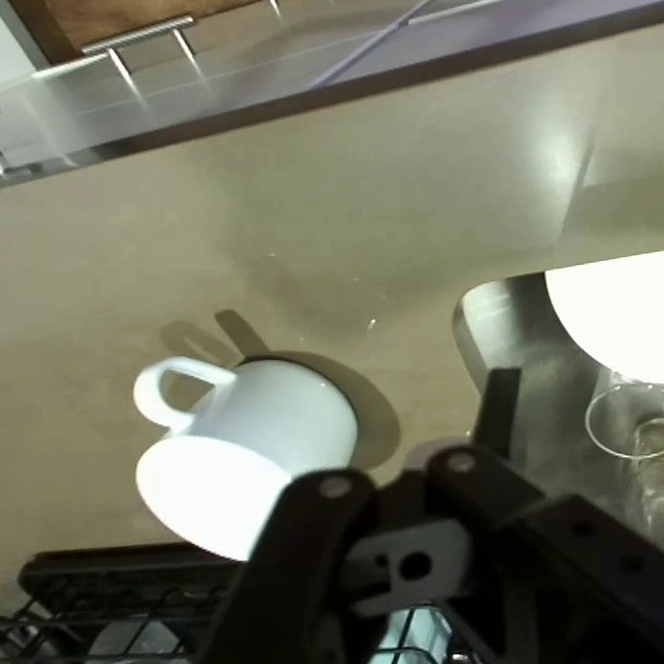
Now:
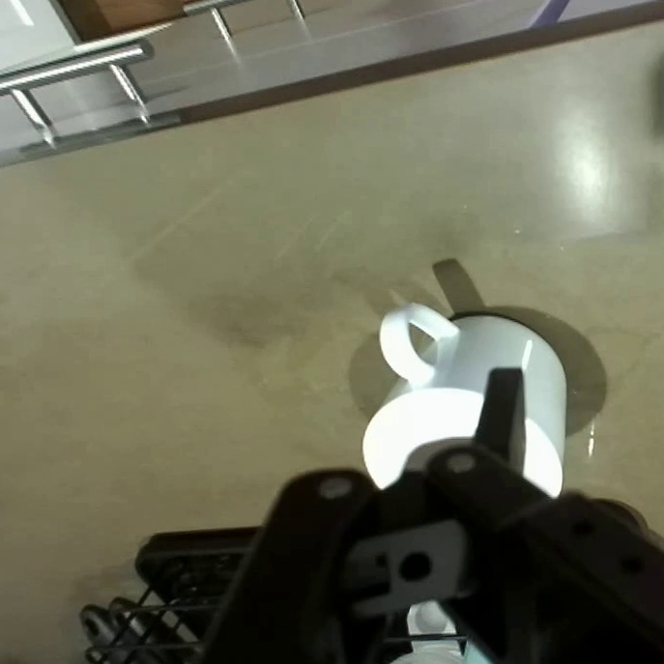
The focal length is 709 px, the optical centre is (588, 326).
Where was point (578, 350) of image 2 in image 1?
[364, 390]
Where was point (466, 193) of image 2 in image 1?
[227, 252]
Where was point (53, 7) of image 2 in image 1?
[15, 35]
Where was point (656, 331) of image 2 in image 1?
[428, 372]
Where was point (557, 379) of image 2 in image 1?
[336, 418]
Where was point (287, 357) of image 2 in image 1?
[110, 396]
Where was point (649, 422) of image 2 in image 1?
hidden
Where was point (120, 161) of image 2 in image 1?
out of view
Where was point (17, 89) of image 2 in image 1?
out of view
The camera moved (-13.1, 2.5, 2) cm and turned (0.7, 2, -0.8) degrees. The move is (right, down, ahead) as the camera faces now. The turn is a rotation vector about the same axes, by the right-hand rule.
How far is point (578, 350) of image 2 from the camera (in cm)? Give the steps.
Match in image 1: (364, 390)
Lens distortion: small
Corrected for the turn = (364, 390) rotated by (-0.7, -2, 0.8) degrees = (335, 396)
Disparity in x = 335 - 578 = -243 px
Pixels from centre = 335 - 588 = -253 px
Depth = (focal length × move right - pixels from centre × move ahead) / disparity = (709 × (-13.1) - (-253) × 2) / (-243) = (-9287.9 - (-506)) / (-243) = -8781.9 / (-243) = 36.1 cm
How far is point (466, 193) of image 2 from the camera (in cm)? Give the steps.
Match in image 1: (227, 252)
Lens distortion: small
Corrected for the turn = (227, 252) rotated by (-0.7, -2, 0.8) degrees = (197, 254)
Disparity in x = 197 - 466 = -269 px
Pixels from centre = 197 - 588 = -391 px
Depth = (focal length × move right - pixels from centre × move ahead) / disparity = (709 × (-13.1) - (-391) × 2) / (-269) = (-9287.9 - (-782)) / (-269) = -8505.9 / (-269) = 31.6 cm
